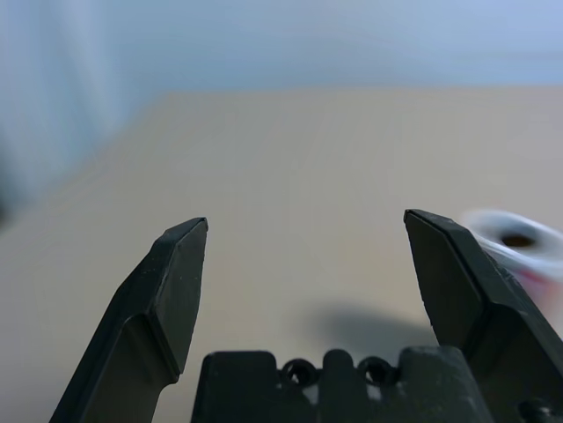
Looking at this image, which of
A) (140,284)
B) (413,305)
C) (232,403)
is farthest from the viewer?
(413,305)

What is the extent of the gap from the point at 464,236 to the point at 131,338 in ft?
0.282

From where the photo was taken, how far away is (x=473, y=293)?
0.078 metres

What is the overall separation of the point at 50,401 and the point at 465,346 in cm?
23.6

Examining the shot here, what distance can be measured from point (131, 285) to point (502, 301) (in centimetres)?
8.2

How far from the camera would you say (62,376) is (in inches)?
8.72

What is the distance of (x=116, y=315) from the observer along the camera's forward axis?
0.073 metres

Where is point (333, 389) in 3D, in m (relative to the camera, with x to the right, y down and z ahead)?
(0.009, 0.029, 0.058)

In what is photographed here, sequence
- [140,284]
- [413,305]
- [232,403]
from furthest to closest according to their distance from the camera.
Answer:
1. [413,305]
2. [140,284]
3. [232,403]

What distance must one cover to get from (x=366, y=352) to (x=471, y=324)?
0.160 m

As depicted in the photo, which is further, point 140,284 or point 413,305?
point 413,305

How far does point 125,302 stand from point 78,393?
2.0 cm

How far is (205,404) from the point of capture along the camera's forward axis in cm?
5.6

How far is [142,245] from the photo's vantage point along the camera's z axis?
32.7 cm

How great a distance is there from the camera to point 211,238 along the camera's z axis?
12.86 inches

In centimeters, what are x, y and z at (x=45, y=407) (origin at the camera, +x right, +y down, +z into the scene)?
(-14.0, 11.4, 20.5)

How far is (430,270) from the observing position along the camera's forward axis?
0.332ft

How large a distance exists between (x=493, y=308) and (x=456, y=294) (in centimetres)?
1.3

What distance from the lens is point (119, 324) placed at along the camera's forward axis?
71mm

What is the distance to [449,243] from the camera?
92 mm

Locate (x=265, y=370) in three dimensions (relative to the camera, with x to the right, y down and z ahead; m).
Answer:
(-0.003, 0.027, 0.061)
